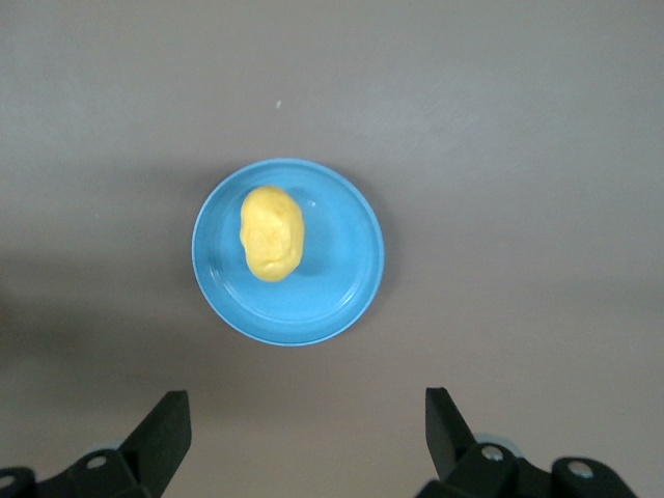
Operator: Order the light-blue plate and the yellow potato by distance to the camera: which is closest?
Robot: the yellow potato
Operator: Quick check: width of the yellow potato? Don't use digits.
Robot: six centimetres
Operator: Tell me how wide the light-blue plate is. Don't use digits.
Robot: twenty centimetres
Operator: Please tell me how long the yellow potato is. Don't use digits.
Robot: nine centimetres
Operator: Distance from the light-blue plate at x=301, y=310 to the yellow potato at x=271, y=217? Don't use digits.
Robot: twelve centimetres
